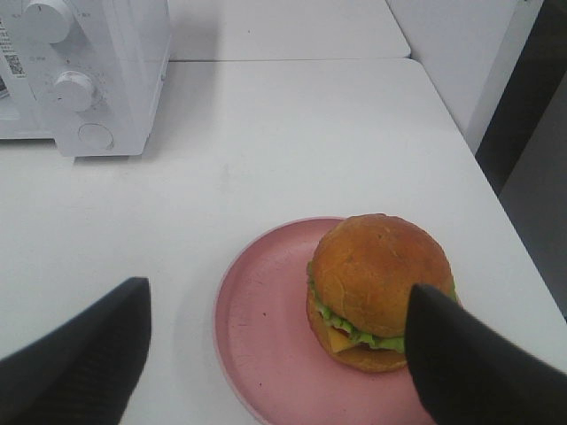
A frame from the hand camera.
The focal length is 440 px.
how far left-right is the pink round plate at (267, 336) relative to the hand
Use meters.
0.010 m to the left.
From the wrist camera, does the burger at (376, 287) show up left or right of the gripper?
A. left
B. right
B
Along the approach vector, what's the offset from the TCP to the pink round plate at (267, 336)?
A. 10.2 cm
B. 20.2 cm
B
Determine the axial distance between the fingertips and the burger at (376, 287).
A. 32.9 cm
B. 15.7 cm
B
